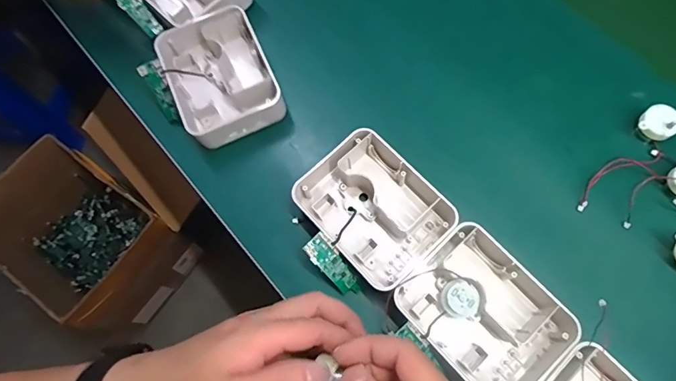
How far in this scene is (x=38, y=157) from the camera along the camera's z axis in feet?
3.098

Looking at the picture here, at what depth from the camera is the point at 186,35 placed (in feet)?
1.539

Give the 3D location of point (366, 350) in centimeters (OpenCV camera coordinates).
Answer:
(1.8, 9.8, 27.0)

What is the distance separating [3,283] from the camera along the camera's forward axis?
1.467 meters

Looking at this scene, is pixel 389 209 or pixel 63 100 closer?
pixel 389 209

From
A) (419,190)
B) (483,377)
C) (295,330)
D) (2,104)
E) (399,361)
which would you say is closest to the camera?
(399,361)

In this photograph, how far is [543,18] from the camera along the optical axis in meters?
0.449

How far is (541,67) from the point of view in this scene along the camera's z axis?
0.452 m

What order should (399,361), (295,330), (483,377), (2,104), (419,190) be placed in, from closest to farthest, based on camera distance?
(399,361) → (295,330) → (483,377) → (419,190) → (2,104)

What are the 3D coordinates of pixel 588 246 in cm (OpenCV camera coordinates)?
(23.3, 5.2, 40.2)

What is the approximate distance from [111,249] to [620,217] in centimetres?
104.8

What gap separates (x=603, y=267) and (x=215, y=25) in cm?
44.5

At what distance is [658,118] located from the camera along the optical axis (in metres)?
0.401

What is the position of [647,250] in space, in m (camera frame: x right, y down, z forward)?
(0.281, 0.054, 0.391)

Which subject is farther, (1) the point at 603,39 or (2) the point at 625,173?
(1) the point at 603,39

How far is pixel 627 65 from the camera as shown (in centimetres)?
43.8

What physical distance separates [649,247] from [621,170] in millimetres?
74

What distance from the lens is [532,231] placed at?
0.416 m

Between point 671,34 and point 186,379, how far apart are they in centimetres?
67.1

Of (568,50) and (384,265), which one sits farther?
(568,50)

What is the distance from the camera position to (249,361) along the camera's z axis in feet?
0.895

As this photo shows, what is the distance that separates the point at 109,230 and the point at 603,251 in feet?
3.426

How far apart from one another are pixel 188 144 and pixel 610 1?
0.571 meters
